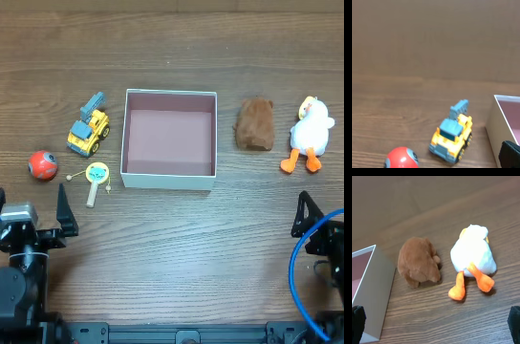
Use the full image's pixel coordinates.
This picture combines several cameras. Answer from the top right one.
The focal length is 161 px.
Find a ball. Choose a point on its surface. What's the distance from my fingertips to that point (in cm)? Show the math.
Where the fingertips would meet: at (421, 146), depth ≈ 9.5 cm
Ball: at (401, 162), depth ≈ 24.8 cm
Ahead = object depth - fingertip depth = 24.8 - 9.5 = 15.3 cm
Right of the fingertips ≈ -3.2 cm
Down from the fingertips ≈ 7.9 cm
Total distance = √(ahead² + right² + down²) = √(15.3² + (-3.2)² + 7.9²) = 17.5 cm
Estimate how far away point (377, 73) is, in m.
0.65
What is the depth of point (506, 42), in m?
0.55
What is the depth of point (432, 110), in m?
0.46
